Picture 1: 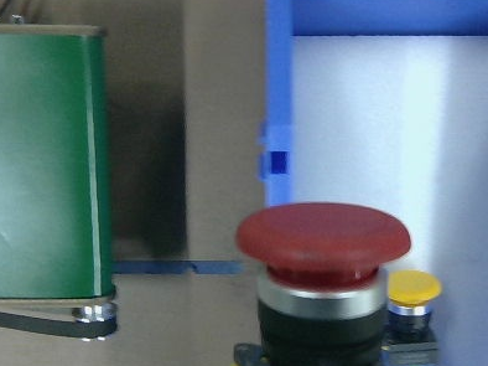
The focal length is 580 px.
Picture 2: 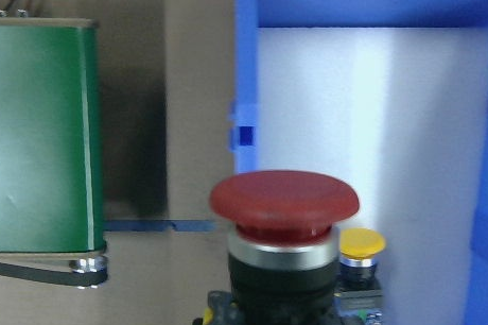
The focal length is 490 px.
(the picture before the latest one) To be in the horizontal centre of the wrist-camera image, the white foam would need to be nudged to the left.
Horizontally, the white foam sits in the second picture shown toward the right.
